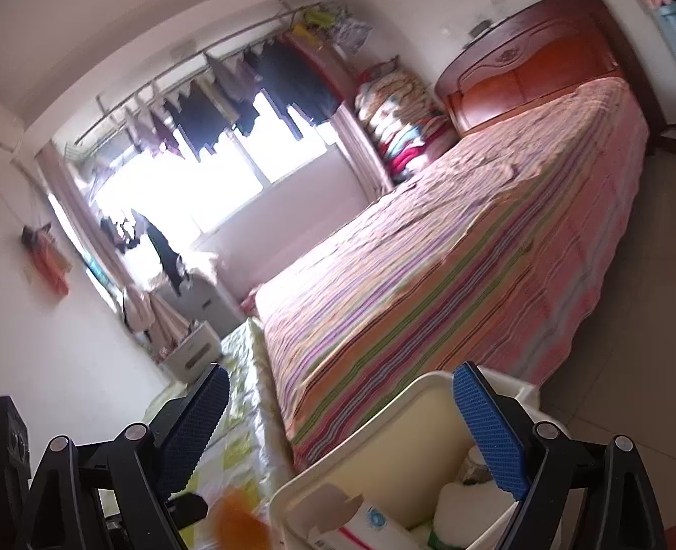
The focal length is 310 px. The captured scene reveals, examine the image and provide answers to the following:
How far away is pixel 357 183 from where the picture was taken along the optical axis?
10.011ft

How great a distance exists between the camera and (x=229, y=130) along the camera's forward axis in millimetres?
2234

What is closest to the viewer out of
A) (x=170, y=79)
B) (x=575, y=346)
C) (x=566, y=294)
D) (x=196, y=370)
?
(x=566, y=294)

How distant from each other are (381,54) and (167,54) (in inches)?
76.75

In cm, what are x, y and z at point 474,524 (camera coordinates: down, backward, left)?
(20.5, -17.2, -11.3)

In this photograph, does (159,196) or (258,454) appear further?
(159,196)

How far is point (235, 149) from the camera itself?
2727 millimetres

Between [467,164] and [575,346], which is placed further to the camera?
[467,164]

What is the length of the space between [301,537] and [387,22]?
307.5 centimetres

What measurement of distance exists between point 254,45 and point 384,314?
9.400 feet

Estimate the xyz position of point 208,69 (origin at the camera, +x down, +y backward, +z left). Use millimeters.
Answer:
(-1769, -2031, 1106)

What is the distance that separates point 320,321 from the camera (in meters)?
0.546

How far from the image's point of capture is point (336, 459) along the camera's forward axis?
22.8cm

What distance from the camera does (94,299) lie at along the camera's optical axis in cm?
139.3

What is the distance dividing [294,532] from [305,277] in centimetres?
86.8

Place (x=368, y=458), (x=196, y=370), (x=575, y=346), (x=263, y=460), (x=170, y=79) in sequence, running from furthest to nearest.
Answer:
(x=170, y=79), (x=196, y=370), (x=575, y=346), (x=263, y=460), (x=368, y=458)

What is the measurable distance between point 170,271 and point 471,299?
2.045 meters

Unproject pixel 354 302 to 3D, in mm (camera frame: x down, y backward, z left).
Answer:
(47, -527, -28)

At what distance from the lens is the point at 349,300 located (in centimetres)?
55.0

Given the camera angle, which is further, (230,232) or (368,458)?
(230,232)

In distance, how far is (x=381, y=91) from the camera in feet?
7.443

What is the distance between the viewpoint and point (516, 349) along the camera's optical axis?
461 mm

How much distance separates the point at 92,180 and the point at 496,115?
9.874 ft
